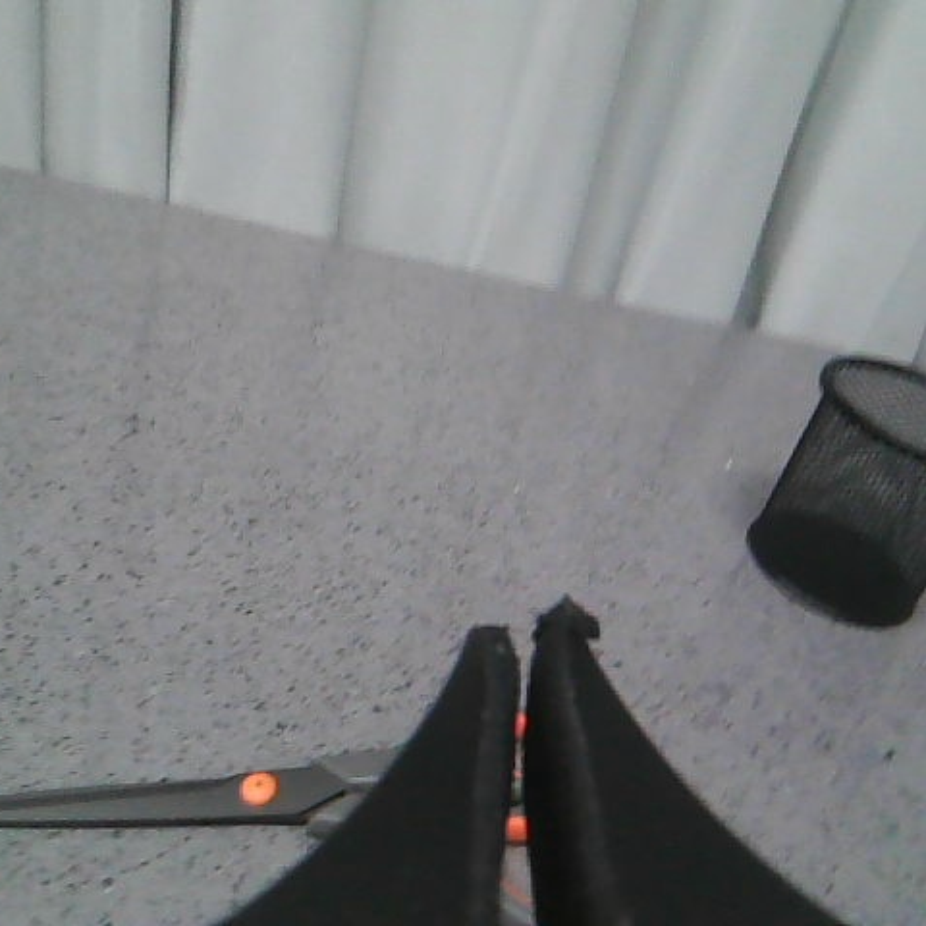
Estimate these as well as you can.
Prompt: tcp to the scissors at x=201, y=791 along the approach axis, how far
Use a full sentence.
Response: Only counting the approach direction, the scissors at x=201, y=791 is forward of the fingertip plane by 4.8 in.

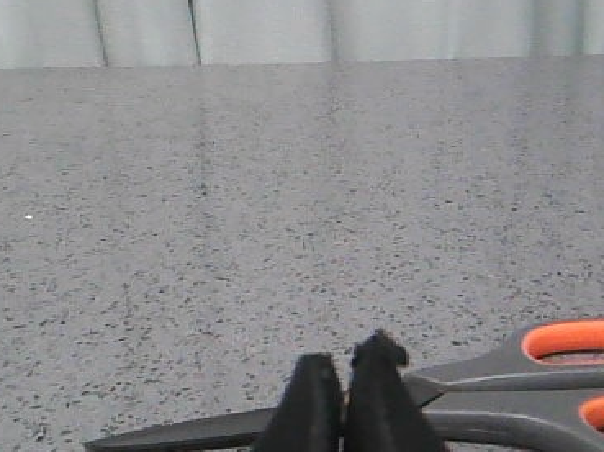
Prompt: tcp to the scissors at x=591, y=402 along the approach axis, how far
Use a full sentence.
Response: Only counting the approach direction, the scissors at x=591, y=402 is forward of the fingertip plane by 4.0 in.

